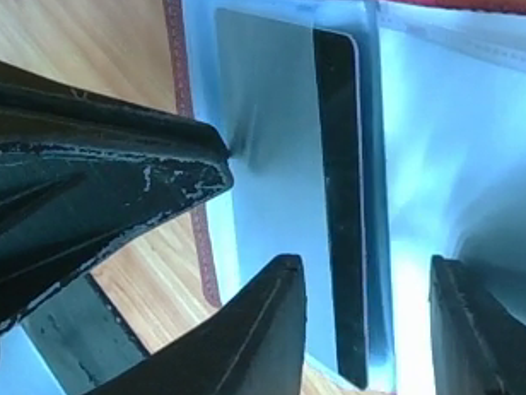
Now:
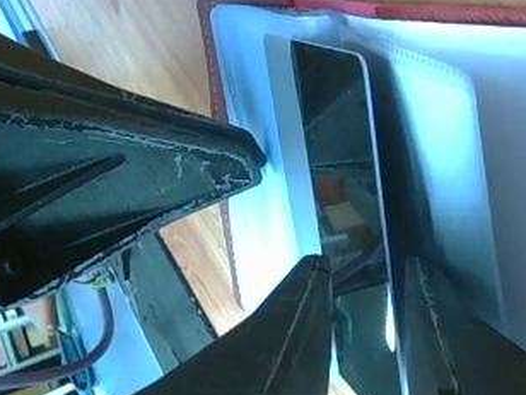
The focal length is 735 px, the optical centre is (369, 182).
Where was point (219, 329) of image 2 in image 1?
[151, 339]
